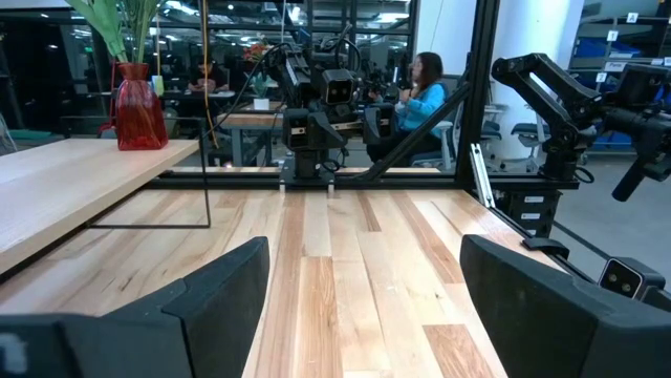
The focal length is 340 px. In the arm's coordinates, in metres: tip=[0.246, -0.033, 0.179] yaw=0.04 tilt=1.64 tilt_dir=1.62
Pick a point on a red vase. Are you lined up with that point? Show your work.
Red vase: at (141, 126)
Where the gripper would land if lowered vertically: below the image
Error right in the image ≈ -0.273 m
Error up in the image ≈ 0.349 m
Image right, in the arm's axes = (cos(yaw), sin(yaw)) = (cos(0.04), sin(0.04)) = (0.999, 0.040)
Image up, in the arm's axes = (-sin(yaw), cos(yaw)) = (-0.040, 0.999)
Move = error right · image right + error up · image up = -0.273 · (0.999, 0.040) + 0.349 · (-0.040, 0.999) = (-0.287, 0.338) m
New position = tip + move = (0.246, -0.033) + (-0.287, 0.338) = (-0.041, 0.305) m
Distance to move = √((-0.287)² + 0.338²) = 0.443 m
Lined up (within 0.02 m)? 0.443 ≥ 0.02, so no
